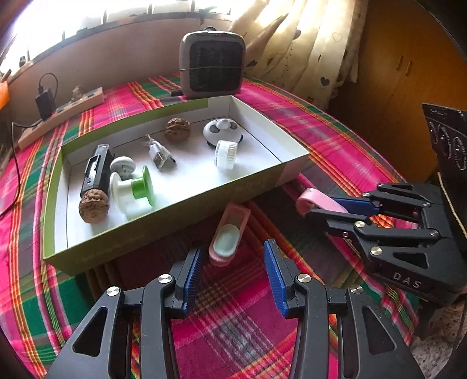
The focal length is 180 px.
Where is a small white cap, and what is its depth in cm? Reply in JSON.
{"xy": [226, 149], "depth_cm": 16.0}
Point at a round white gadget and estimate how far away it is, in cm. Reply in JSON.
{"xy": [124, 166], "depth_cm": 14.2}
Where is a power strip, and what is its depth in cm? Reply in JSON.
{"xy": [95, 98], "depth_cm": 25.7}
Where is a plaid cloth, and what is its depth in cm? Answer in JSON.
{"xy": [235, 333], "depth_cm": 9.3}
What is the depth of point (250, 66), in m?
0.51
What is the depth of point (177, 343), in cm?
8.3
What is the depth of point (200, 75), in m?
0.25
